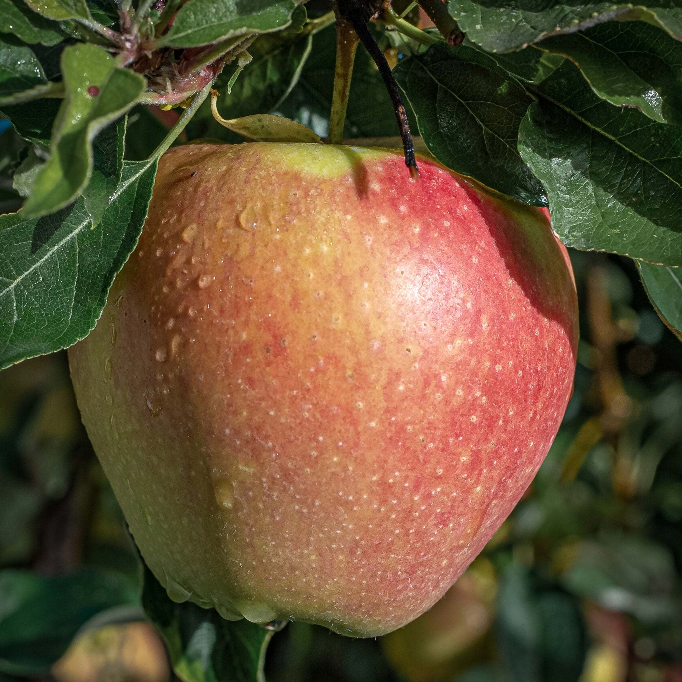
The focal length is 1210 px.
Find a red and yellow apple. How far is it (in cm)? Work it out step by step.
Position in the image: (325, 379)
Endpoints: (162, 580), (482, 191)
Size in the image = sqrt((482 - 162)^2 + (580 - 191)^2) = 504 px
True size ≈ 8.2 cm
Depth = focal length * true size / size in the image = 1210 * 8.2 / 504 = 19.7 cm
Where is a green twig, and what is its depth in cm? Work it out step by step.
Position in the image: (342, 77)
Endpoints: (335, 144), (346, 20)
Size in the image = sqrt((346 - 335)^2 + (144 - 20)^2) = 124 px
True size ≈ 2.2 cm
Depth = focal length * true size / size in the image = 1210 * 2.2 / 124 = 21.5 cm
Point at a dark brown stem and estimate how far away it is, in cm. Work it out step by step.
Position in the image: (389, 87)
Endpoints: (353, 11), (417, 175)
Size in the image = sqrt((417 - 353)^2 + (175 - 11)^2) = 176 px
True size ≈ 2.9 cm
Depth = focal length * true size / size in the image = 1210 * 2.9 / 176 = 19.9 cm
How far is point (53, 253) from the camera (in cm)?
19.5
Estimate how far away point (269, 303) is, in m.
0.189
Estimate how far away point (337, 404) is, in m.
0.190
